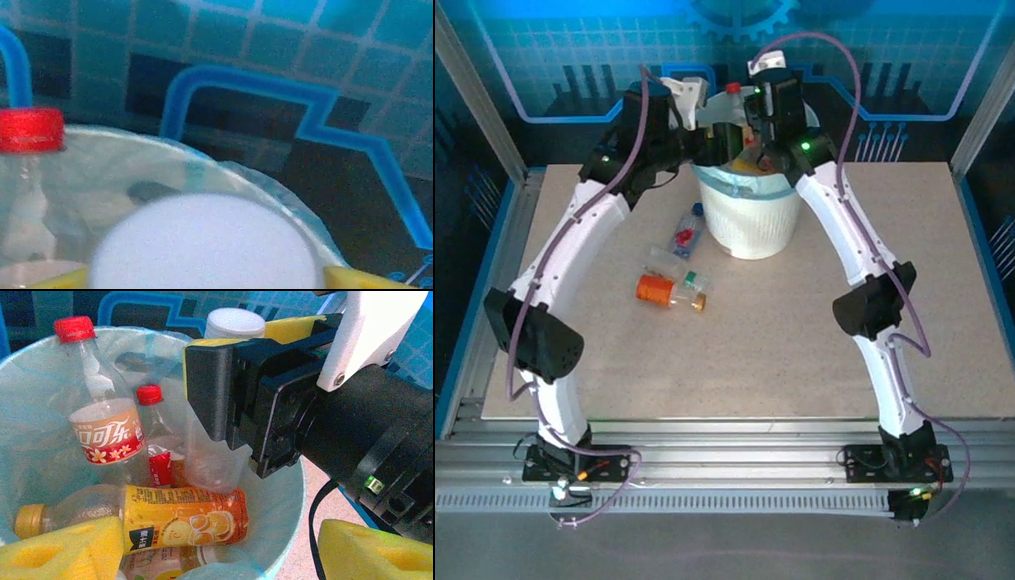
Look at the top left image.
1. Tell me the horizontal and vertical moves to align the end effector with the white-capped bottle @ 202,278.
0.2 cm left, 1.9 cm up
